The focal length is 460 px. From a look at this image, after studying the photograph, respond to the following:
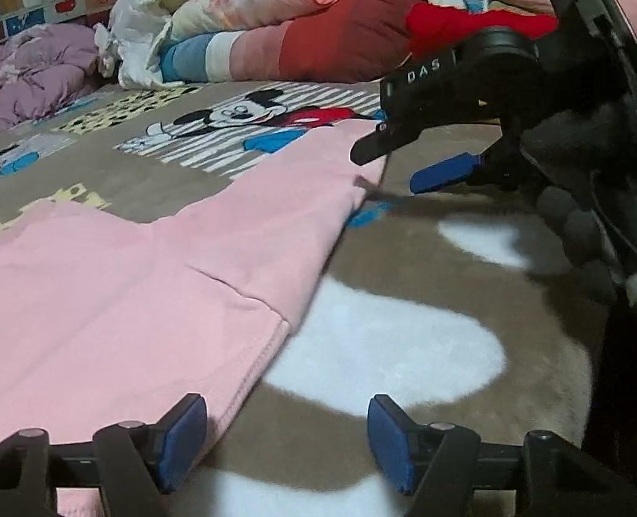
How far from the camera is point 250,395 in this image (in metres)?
0.173

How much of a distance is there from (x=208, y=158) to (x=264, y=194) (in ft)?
0.507

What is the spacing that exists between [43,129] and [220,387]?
3.242 feet

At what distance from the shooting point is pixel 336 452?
147mm

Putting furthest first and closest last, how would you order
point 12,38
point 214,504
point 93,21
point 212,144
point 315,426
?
1. point 93,21
2. point 12,38
3. point 212,144
4. point 315,426
5. point 214,504

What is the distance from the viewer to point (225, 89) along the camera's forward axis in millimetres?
751

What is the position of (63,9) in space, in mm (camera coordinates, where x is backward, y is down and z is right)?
(-1378, -994, -955)

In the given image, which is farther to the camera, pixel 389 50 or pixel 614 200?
pixel 389 50

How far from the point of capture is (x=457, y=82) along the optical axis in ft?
0.555

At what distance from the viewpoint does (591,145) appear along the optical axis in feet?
0.487

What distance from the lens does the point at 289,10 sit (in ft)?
2.192

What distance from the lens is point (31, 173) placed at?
0.535 metres

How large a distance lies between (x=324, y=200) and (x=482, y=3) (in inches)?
24.70

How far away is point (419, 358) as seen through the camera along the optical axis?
0.179 m

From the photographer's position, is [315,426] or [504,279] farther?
[504,279]

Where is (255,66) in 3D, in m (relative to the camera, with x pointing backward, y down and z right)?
(-0.736, -0.334, -0.104)

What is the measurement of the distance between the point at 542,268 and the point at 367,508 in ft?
0.514

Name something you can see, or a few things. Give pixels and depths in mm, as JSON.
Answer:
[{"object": "brown blanket", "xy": [416, 266], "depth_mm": 233}, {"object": "plain pink garment", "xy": [53, 297], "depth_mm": 238}]
